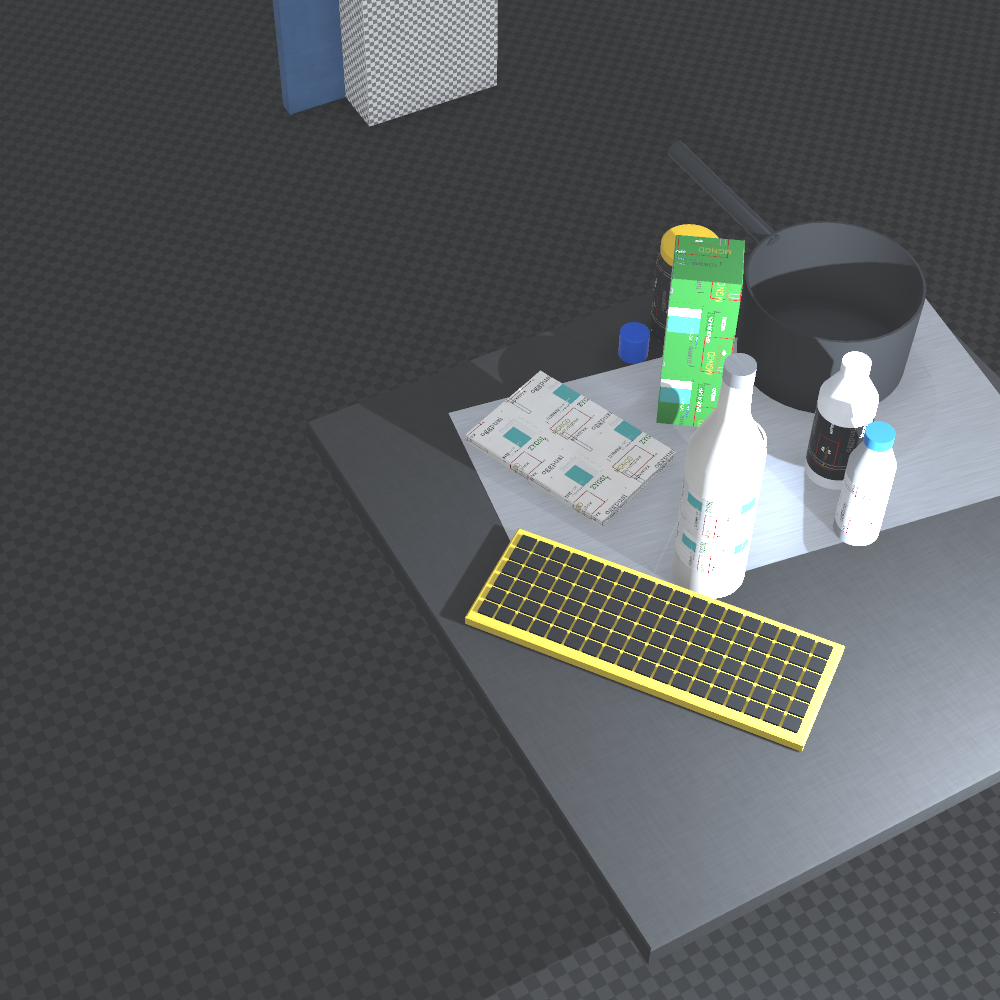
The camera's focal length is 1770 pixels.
**Distance to the spot at (91, 47) exceeds distance to the book near (570, 447) by how much?**
6.3 ft

**Of the bottle near (866, 486) and the spot at (647, 326), which lies nearer to the camera?**
the bottle near (866, 486)

**distance camera the cylinder near (634, 342)**
6.6 ft

**If you measured straight from the bottle near (866, 486) to the book near (570, 447) with a ruler, what would you get?**
1.1 ft

**Identify whichever of the spot at (678, 553) and the spot at (309, 207) lies farther from the camera.**
the spot at (309, 207)

**The spot at (700, 659) — depth?**
5.7 ft

**Estimate the true distance between the cylinder near (634, 342) and the spot at (309, 207).**
5.4 ft

**what is distance between the spot at (91, 47) and the spot at (678, 553)**
8.4 ft

